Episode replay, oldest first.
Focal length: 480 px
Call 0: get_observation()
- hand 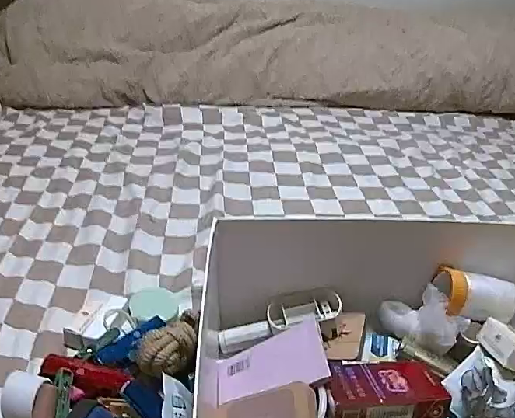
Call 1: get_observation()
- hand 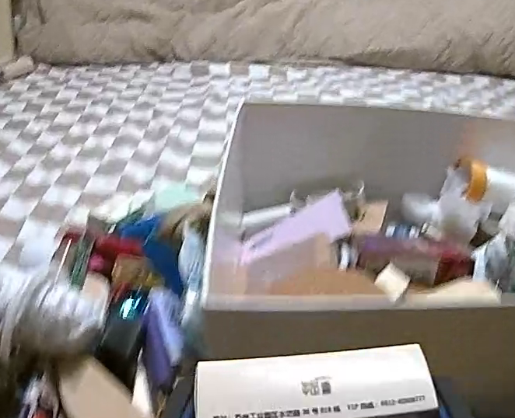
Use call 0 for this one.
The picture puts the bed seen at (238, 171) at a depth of 28.2 in.
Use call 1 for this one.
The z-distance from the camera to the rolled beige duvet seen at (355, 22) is 40.2 in.
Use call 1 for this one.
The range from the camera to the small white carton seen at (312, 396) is 3.9 in.
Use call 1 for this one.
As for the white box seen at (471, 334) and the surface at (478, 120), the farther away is the surface at (478, 120).
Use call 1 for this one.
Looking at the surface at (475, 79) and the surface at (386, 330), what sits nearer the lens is the surface at (386, 330).
